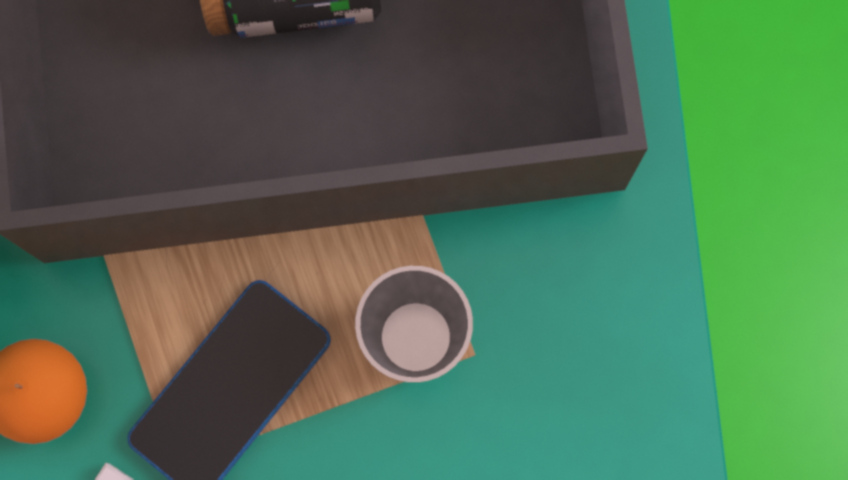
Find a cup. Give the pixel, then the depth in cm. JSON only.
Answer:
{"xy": [414, 323], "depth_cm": 105.0}

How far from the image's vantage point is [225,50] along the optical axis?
108.9 centimetres

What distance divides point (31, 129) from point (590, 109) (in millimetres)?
377

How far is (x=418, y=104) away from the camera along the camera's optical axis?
1081 mm

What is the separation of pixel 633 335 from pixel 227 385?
0.899ft

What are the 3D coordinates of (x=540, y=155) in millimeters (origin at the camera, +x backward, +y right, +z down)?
(-954, 71, -52)

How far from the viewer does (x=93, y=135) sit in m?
1.079

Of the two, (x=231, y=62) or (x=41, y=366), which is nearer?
(x=41, y=366)

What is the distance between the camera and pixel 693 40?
6.623 feet

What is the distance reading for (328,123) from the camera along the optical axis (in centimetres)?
107.9

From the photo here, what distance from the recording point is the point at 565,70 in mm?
1084

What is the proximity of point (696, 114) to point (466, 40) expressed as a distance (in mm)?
966

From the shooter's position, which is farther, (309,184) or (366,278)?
(366,278)

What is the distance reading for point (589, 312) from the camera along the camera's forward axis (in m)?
1.057

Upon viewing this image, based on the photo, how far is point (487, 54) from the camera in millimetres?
1087

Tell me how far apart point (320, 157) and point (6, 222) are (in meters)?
0.226

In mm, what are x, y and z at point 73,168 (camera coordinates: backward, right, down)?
(-1075, -241, -49)

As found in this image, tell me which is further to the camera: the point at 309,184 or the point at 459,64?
the point at 459,64
